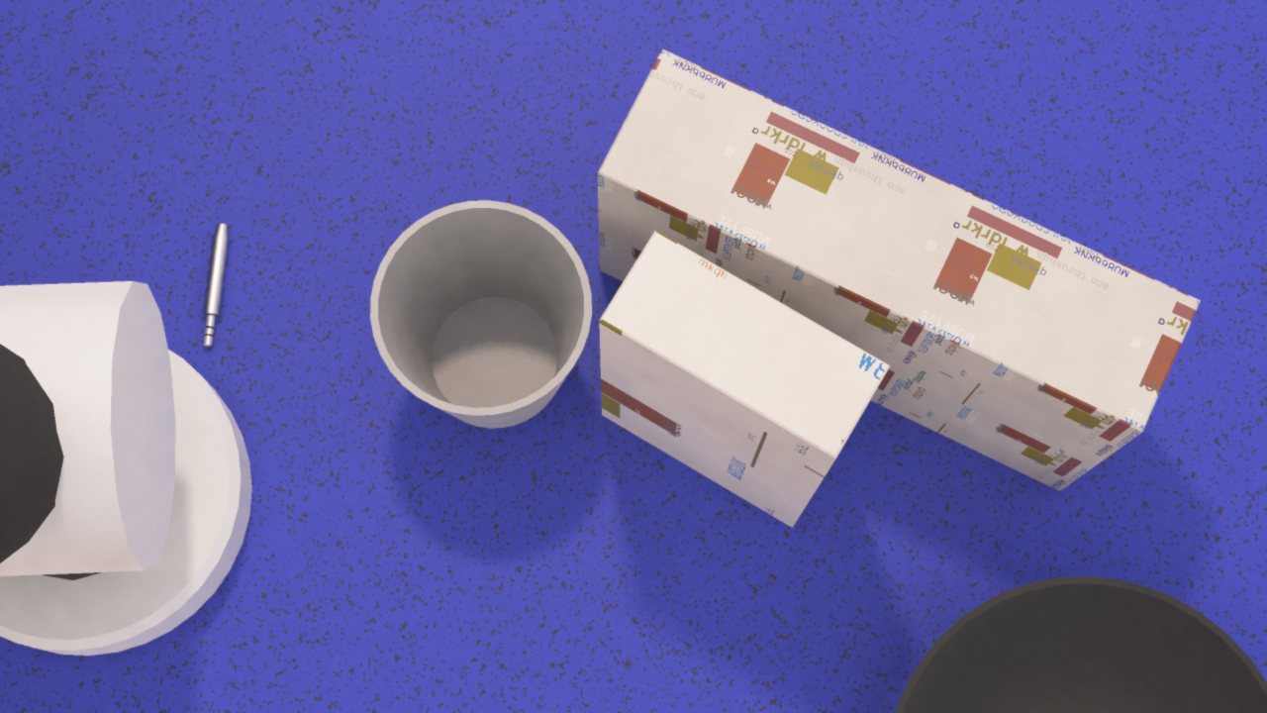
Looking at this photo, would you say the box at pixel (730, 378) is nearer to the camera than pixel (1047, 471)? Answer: yes
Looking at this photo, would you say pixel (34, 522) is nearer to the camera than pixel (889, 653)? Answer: yes
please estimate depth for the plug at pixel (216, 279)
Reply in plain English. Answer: Close to 887 mm.
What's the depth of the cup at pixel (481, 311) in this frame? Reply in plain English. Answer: About 889 mm.
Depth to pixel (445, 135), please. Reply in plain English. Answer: 911 mm.
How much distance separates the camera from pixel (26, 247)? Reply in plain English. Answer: About 898 mm from the camera.
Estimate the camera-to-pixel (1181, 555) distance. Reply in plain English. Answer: 873 mm from the camera.
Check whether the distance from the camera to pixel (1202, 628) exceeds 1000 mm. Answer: no
